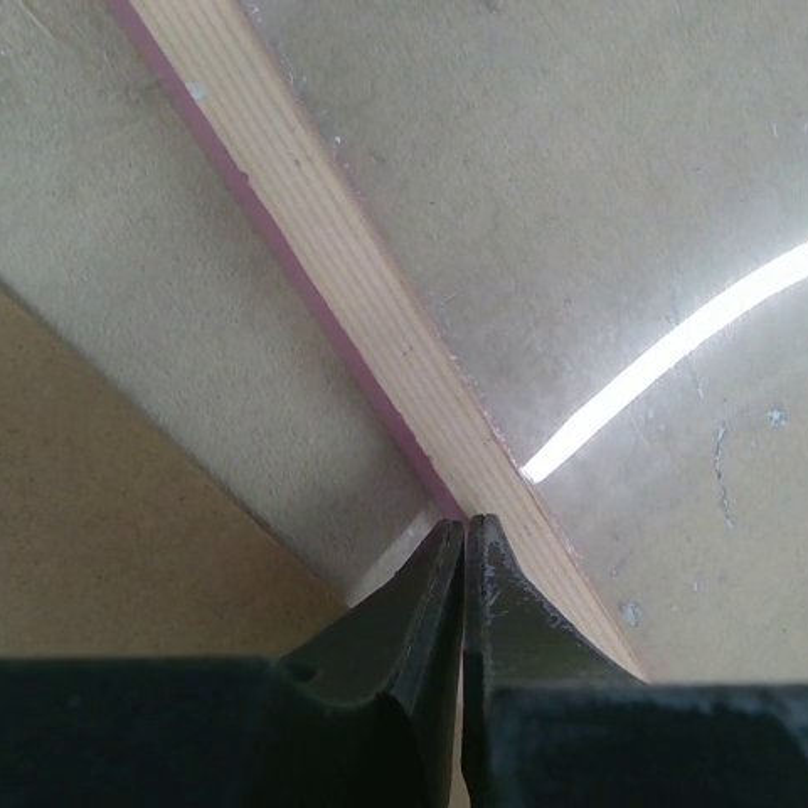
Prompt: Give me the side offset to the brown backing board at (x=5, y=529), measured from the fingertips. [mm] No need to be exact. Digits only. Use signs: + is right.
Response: -82

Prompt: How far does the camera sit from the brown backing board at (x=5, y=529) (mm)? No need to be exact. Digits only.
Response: 129

